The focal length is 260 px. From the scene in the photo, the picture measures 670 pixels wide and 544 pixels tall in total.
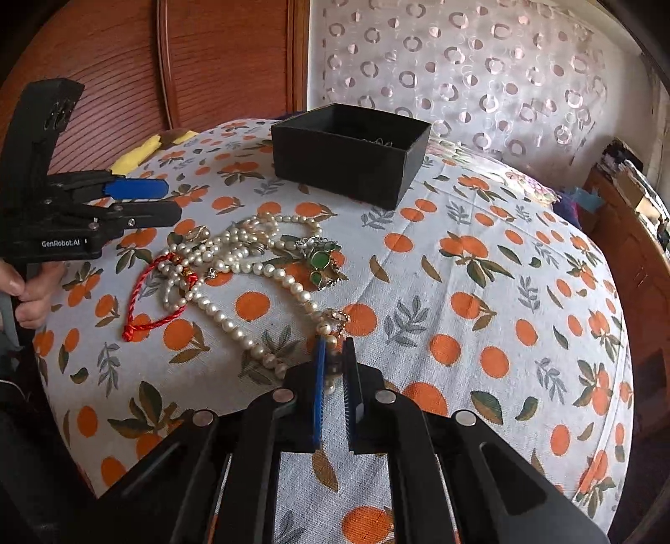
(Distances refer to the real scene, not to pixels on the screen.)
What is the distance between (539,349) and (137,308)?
279 millimetres

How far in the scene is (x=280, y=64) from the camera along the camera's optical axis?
3.051ft

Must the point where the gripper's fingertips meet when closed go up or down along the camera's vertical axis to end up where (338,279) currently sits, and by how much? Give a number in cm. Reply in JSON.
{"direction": "up", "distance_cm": 3.8}

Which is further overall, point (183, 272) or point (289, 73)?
point (289, 73)

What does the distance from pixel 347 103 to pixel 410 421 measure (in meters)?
2.402

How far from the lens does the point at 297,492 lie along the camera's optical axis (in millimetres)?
86

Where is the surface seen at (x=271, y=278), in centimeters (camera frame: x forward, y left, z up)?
(16.2, 4.0, 0.2)

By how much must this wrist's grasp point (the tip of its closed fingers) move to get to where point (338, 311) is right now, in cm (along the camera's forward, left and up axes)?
(1.7, -0.1, 2.0)

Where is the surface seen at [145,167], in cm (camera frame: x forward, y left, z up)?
(29.3, 29.3, 17.9)

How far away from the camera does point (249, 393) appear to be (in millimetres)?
115

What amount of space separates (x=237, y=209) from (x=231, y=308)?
0.346 ft

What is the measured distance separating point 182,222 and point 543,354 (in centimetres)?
30.7

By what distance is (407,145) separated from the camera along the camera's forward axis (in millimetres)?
266

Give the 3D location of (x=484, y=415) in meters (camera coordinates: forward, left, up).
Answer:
(0.108, -0.081, -0.072)

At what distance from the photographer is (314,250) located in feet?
0.574

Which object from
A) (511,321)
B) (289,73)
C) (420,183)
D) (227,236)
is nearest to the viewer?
(511,321)

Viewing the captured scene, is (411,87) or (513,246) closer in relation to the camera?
(513,246)

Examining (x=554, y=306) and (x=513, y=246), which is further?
(x=513, y=246)

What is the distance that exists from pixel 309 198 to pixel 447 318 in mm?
154

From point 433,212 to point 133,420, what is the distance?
0.275 m

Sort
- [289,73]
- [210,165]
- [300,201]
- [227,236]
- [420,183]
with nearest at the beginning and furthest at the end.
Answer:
[227,236] → [300,201] → [420,183] → [210,165] → [289,73]

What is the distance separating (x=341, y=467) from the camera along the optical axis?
0.094m

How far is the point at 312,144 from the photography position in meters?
0.199

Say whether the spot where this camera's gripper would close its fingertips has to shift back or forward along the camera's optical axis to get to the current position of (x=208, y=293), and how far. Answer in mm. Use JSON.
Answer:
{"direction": "forward", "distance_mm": 23}

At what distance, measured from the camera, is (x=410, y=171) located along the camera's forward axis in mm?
215

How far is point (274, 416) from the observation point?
70 mm

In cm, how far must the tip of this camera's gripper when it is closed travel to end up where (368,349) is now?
1.8
